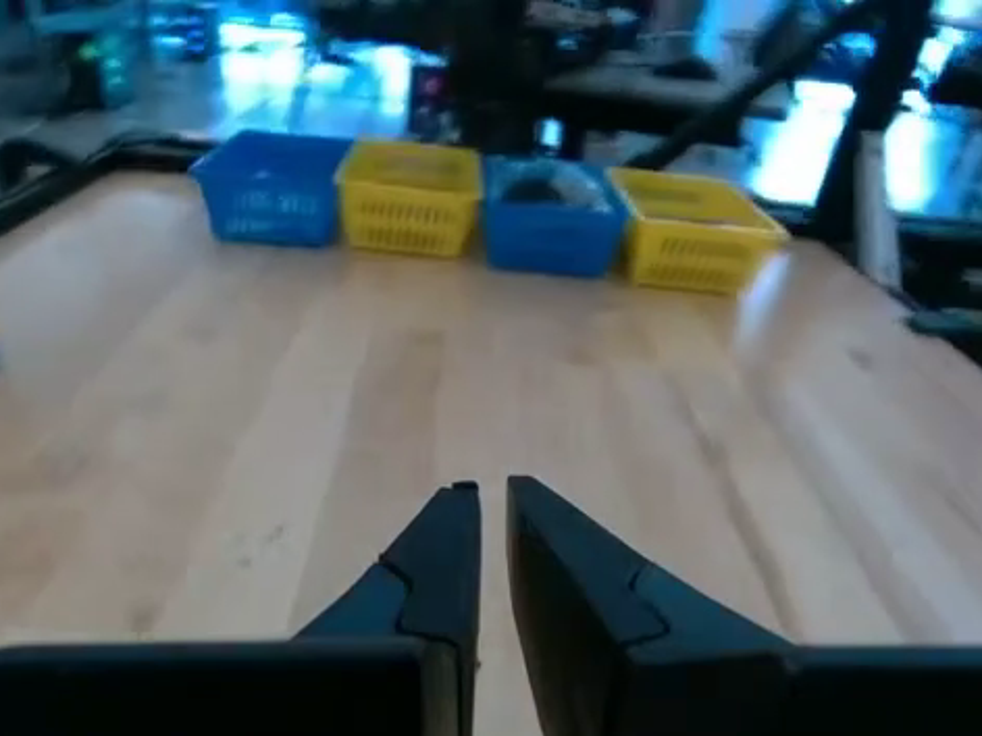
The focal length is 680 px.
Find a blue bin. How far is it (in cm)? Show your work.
Location: (288, 204)
Endpoints: (199, 182), (336, 194)
Size in the image = sqrt((336 - 199)**2 + (194 - 182)**2) = 138 px
True size ~ 10.4 cm
Distance = focal length * true size / size in the image = 680 * 10.4 / 138 = 51.2 cm
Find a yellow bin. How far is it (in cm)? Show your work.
Location: (394, 194)
Endpoints: (342, 192), (477, 204)
Size in the image = sqrt((477 - 342)**2 + (204 - 192)**2) = 136 px
True size ~ 10.4 cm
Distance = focal length * true size / size in the image = 680 * 10.4 / 136 = 52.0 cm
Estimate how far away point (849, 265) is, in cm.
62.6
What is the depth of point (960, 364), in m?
0.46
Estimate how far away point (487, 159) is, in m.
0.66
